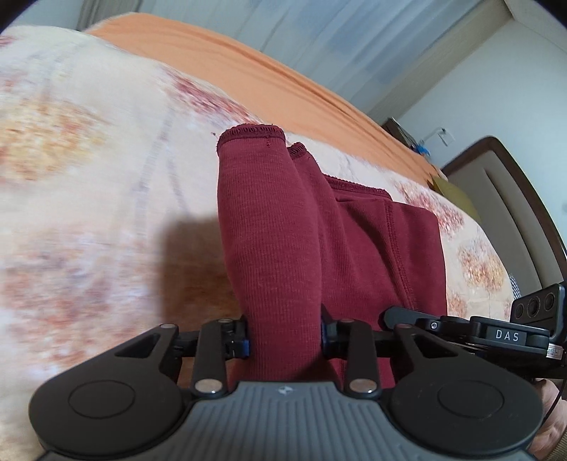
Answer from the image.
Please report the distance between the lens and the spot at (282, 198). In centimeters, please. 12.4 cm
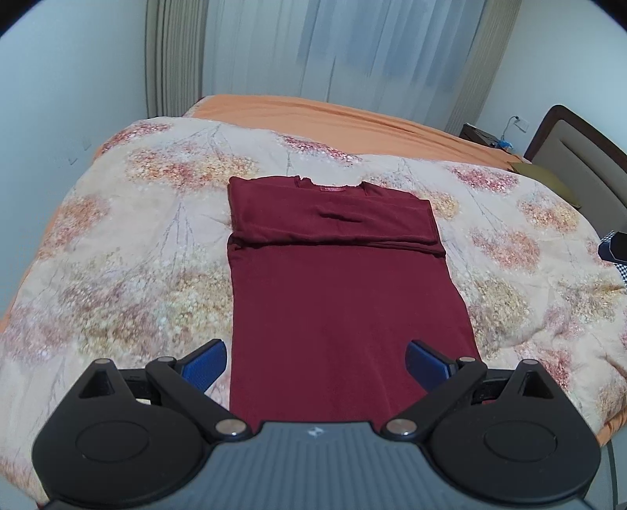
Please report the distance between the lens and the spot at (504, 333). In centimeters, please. 47.4 cm
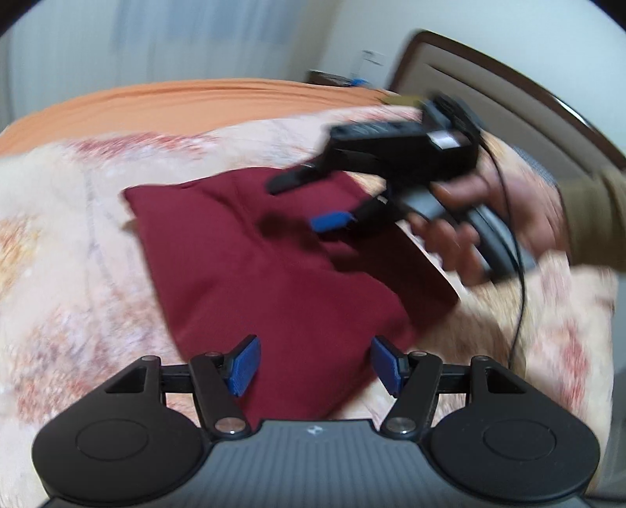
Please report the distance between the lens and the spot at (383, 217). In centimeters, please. 29.6 cm
